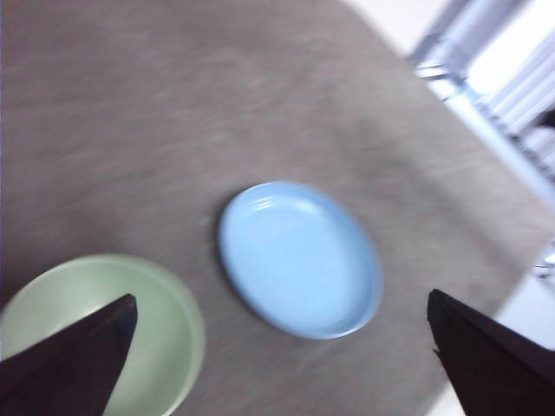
Can you tell how far the bowl @ <158, 347> is from the camera, in centimeters?
Answer:
It's about 34.5 cm away.
depth from camera for the surface at <160, 137>
I need it in centimeters.
Answer:
48.7 cm from the camera.
Identify whichever of the surface at <19, 285> and the surface at <87, 88> lies farther from the camera.
Answer:
The surface at <87, 88> sits farther back.
So how far away from us is the surface at <399, 355> in this picture, in centimeters?
Answer:
Close to 45.9 cm.
Estimate depth: the surface at <255, 179>. I need it in centimeters.
Answer:
It's 51.9 cm away.
Taking the surface at <311, 295> as the closer one, how much farther is the surface at <313, 122>, in centimeters?
Answer:
The surface at <313, 122> sits 20.8 cm further back.
